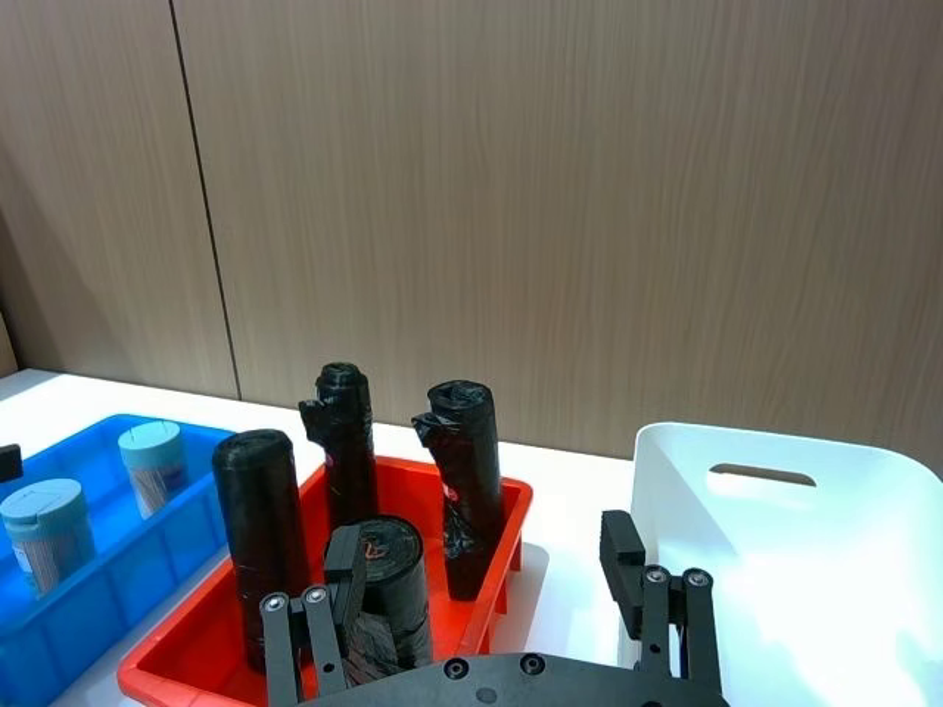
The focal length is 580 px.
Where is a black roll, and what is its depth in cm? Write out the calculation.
Location: (254, 463)
Endpoints: (231, 555), (303, 543)
Size in the image = sqrt((303 - 231)^2 + (555 - 543)^2) = 73 px
Actual size ≈ 4.2 cm
Distance from the camera = focal length * actual size / size in the image = 580 * 4.2 / 73 = 33.4 cm
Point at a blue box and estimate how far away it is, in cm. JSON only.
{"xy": [56, 634], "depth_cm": 35.0}
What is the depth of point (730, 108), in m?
0.481
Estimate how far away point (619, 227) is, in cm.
54.2
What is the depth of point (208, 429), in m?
0.534
